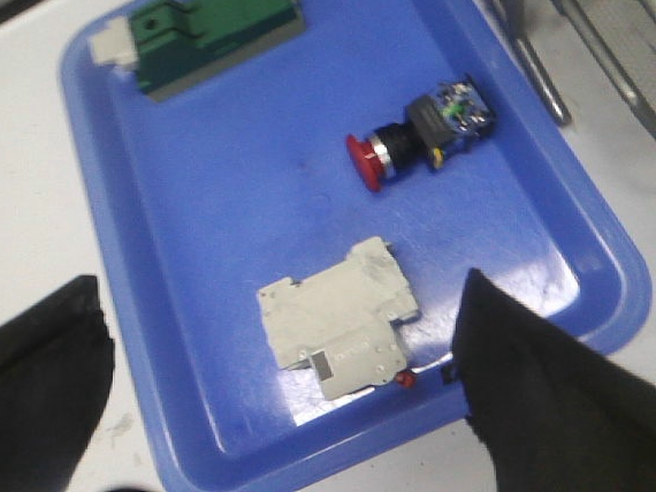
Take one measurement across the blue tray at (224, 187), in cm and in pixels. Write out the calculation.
True span ≈ 26.2 cm
Opposite edges: (111, 287), (537, 99)
Apparent span = √((537 − 111)² + (287 − 99)²) = 466 px
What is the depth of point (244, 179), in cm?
36.4
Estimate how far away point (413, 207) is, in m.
0.328
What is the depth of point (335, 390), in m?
0.276
